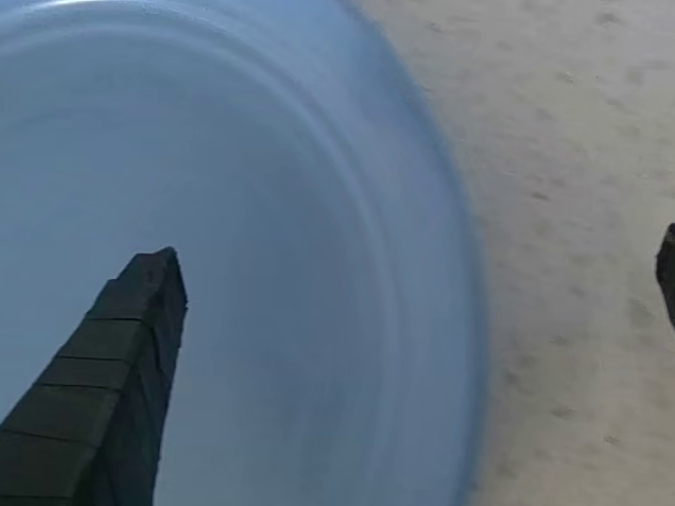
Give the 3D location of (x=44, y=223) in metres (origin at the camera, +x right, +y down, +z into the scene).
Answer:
(-0.078, -0.008, 0.188)

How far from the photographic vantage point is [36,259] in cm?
18.6

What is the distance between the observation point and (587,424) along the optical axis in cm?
14.4

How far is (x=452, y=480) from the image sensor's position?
149mm

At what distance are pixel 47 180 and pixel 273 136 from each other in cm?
6.5

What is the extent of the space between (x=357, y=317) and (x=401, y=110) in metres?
0.051

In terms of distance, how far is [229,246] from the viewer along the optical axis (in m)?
0.173

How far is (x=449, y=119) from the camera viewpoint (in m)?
0.165

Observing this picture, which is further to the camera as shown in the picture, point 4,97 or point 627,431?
point 4,97

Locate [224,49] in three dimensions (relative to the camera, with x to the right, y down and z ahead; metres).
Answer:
(-0.029, -0.053, 0.184)

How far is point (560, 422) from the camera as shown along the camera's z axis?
0.146 metres

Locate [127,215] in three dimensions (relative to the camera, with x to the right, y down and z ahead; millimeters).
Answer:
(-54, -9, 182)

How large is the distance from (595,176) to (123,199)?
0.385 feet

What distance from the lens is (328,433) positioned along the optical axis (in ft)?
0.518

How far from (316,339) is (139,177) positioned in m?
0.065

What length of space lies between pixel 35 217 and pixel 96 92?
0.037 metres

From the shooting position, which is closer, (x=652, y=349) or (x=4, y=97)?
(x=652, y=349)

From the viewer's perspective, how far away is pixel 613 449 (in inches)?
5.59

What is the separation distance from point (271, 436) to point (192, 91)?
9.1 cm

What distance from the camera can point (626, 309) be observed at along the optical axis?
0.147m
